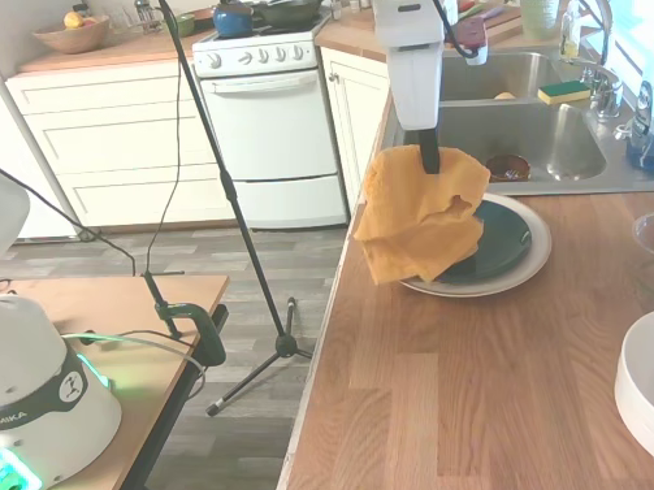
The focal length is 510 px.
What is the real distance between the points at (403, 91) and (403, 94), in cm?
0.2
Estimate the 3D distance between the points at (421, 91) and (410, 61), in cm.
2.9
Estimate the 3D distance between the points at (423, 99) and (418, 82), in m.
0.017
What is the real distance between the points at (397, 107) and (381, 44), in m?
0.059
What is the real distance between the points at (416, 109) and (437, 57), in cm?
5.1
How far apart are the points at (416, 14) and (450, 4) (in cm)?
4.6
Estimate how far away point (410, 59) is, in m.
0.470
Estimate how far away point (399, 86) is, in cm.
47.8
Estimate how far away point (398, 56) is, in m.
0.473
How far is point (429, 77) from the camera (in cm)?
47.1
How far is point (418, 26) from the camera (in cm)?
46.0
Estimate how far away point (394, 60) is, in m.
0.473
